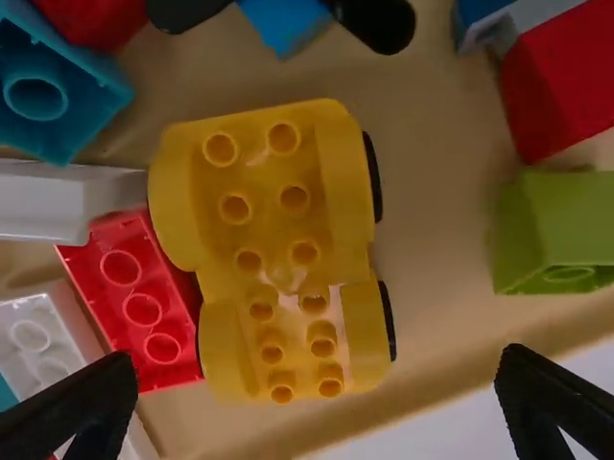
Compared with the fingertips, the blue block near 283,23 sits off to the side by 0.8cm left.
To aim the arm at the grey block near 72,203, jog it 5.8cm left and 4.1cm up.
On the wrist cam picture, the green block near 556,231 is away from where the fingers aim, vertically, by 2.8cm up.
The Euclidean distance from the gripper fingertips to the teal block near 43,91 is 10.2cm.
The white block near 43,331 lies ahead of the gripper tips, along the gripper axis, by 2.9cm.
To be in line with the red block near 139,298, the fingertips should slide 6.0cm left.
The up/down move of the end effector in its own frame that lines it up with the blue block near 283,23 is 7.9cm up.
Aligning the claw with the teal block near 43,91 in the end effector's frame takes 7.2cm left and 6.3cm up.
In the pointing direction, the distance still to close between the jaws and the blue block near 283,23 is 3.4cm.
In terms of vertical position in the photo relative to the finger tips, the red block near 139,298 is further up.
